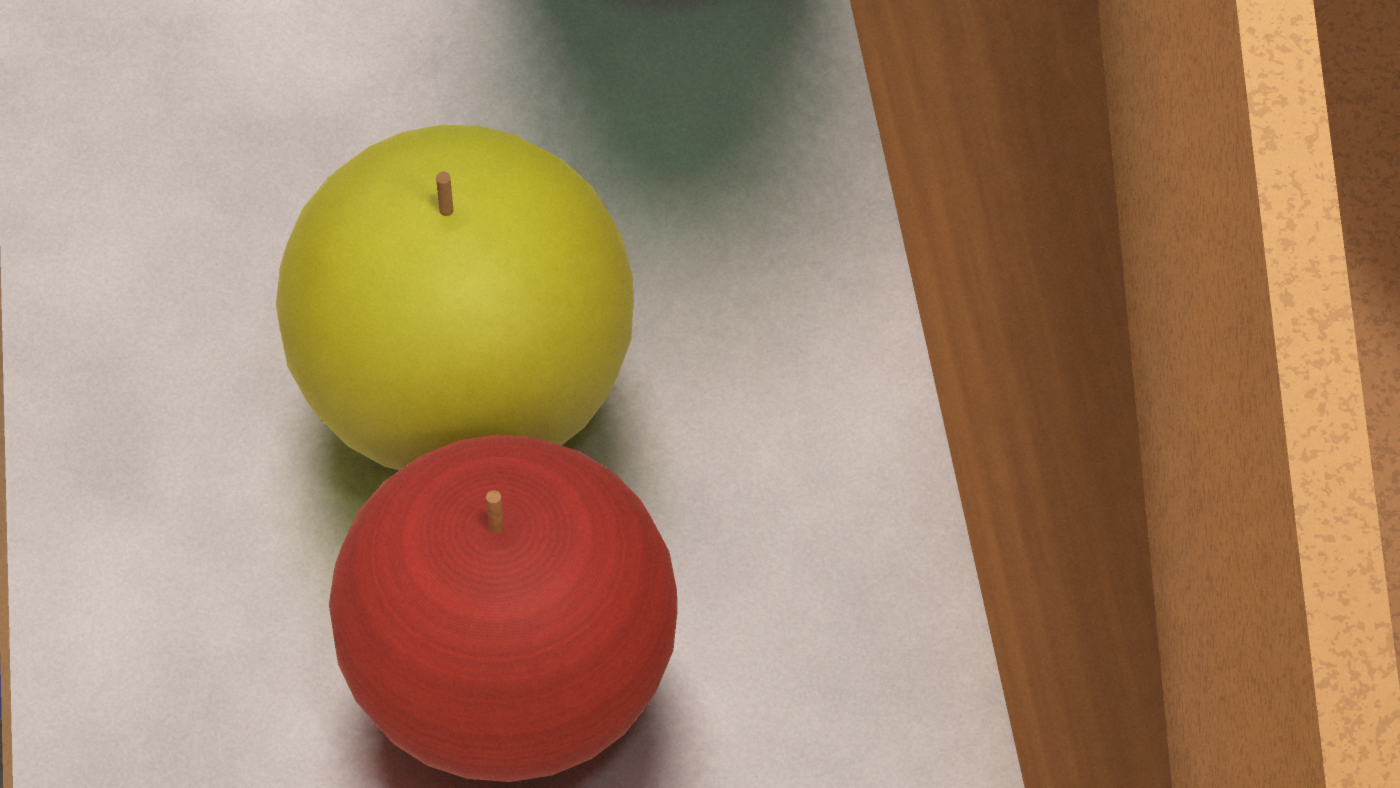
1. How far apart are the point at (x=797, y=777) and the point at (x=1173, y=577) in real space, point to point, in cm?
7.6
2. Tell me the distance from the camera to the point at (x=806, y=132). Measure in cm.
87.7
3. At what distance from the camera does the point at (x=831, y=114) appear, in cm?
87.9
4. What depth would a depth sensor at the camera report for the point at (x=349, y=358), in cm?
79.6
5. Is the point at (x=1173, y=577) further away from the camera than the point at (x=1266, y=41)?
Yes
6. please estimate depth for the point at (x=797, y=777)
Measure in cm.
80.3
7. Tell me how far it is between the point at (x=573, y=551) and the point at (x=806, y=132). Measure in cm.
14.1
